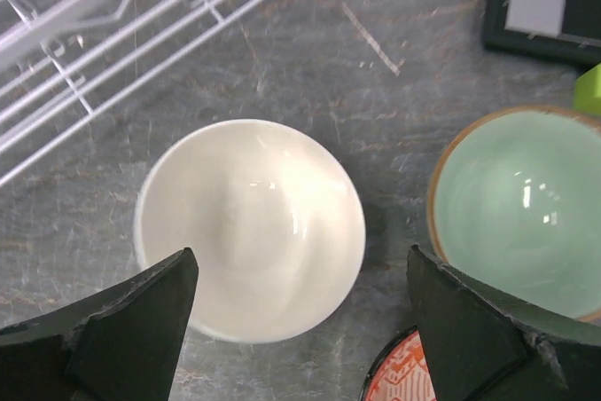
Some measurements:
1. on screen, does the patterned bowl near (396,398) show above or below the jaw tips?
The patterned bowl near (396,398) appears below the jaw tips in the image.
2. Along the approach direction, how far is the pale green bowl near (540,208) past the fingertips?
Looks like 6.7 centimetres.
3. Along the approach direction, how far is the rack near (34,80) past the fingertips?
Looks like 17.7 centimetres.
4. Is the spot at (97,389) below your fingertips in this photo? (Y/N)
Y.
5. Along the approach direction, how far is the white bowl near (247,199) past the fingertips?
Looks like 6.5 centimetres.
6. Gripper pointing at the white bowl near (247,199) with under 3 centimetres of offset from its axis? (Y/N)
N
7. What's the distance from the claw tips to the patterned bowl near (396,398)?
That's about 12.8 centimetres.
